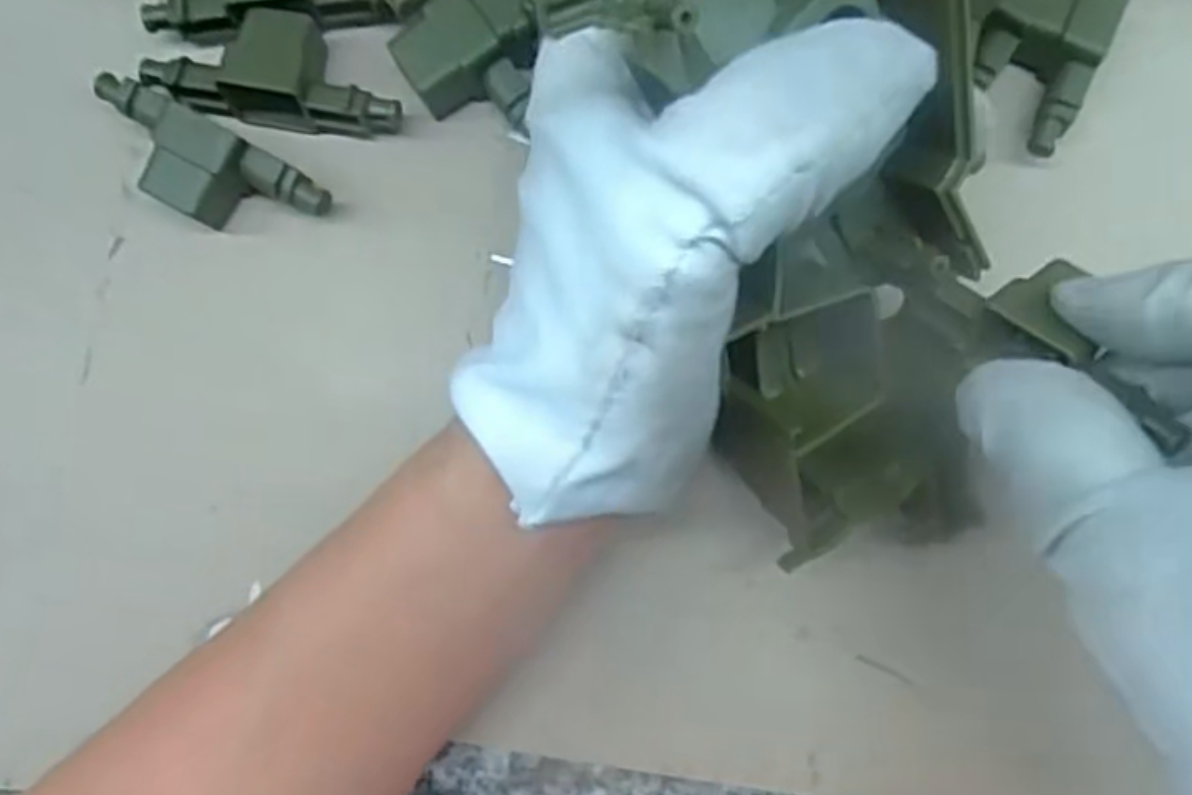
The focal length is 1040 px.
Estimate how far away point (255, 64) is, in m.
0.267
